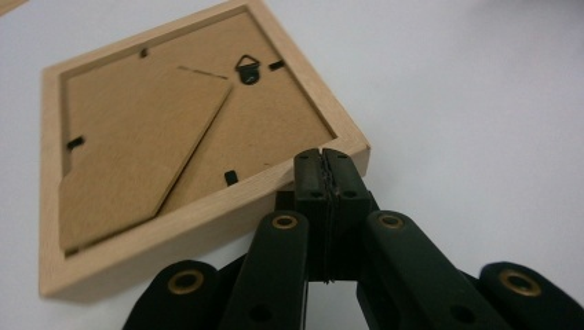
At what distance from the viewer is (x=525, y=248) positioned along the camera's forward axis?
11.3cm

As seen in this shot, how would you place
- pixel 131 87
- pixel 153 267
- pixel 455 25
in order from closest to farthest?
pixel 153 267
pixel 131 87
pixel 455 25

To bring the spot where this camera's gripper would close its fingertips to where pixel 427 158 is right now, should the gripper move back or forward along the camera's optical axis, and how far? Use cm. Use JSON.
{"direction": "forward", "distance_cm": 2.4}

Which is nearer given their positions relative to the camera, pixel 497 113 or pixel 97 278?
pixel 97 278

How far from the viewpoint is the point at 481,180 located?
12.8 cm

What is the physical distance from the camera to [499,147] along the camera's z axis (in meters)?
0.135

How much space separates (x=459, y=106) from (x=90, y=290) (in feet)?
0.593

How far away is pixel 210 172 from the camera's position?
4.81 inches

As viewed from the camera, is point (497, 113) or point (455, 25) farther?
point (455, 25)

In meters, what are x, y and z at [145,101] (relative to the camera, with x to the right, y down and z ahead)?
(-0.070, -0.030, 0.142)

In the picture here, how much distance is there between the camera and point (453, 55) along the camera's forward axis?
0.167 m

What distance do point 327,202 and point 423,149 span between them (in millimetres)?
85

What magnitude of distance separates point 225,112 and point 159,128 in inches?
1.18

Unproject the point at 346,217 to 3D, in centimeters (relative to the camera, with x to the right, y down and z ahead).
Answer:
(1.4, 1.4, 7.5)

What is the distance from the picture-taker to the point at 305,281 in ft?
0.178

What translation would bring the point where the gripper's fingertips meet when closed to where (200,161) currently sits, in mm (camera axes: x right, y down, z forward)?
(-48, -8, 13)

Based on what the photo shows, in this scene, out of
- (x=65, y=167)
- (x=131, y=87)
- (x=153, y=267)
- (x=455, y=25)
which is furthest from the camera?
(x=455, y=25)

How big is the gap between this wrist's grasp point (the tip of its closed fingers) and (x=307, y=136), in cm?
1.8

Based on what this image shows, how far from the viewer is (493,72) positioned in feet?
0.517

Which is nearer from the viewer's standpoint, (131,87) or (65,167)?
(65,167)

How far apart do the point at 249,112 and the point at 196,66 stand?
4.4 centimetres

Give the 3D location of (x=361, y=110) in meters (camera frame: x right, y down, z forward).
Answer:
(0.037, -0.028, 0.154)

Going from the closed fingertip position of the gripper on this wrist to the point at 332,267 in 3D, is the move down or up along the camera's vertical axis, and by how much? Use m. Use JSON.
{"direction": "down", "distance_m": 0.021}

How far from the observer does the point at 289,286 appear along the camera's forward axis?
0.170ft

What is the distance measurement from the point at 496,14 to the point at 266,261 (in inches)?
8.26

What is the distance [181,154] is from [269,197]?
4.8 centimetres

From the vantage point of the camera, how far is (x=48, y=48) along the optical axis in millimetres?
215
